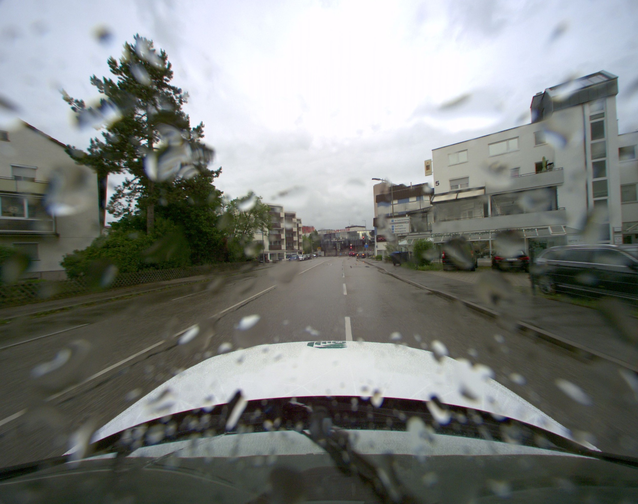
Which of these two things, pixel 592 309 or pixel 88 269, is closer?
pixel 592 309

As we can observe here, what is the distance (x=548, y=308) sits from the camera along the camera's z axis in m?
5.26

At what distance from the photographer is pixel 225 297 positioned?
879 centimetres

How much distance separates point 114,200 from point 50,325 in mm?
10831

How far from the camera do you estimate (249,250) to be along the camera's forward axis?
107 feet

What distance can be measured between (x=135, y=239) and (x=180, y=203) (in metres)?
5.60

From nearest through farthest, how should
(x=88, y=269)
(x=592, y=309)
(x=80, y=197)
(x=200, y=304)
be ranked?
(x=592, y=309), (x=200, y=304), (x=88, y=269), (x=80, y=197)

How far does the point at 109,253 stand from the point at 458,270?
2100cm

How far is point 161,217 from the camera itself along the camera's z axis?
18.2 meters

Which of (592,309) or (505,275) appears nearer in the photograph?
(592,309)

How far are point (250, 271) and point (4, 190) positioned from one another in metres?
17.3

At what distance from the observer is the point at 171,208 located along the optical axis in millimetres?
19816

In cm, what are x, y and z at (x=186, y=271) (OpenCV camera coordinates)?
(-1063, 157, 1850)

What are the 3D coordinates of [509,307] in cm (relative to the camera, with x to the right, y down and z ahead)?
(436, 132, 558)

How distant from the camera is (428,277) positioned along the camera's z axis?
1238 cm

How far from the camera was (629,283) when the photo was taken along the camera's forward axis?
452 cm

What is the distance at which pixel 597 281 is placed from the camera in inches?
200

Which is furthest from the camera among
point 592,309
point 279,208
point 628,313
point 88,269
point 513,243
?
point 279,208

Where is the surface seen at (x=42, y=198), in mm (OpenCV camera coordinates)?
(-19359, -3532, 16470)

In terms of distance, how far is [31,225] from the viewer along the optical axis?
1615 cm

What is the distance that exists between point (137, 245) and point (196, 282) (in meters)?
3.96

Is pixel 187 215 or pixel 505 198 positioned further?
pixel 505 198

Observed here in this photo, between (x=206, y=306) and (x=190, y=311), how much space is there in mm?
612
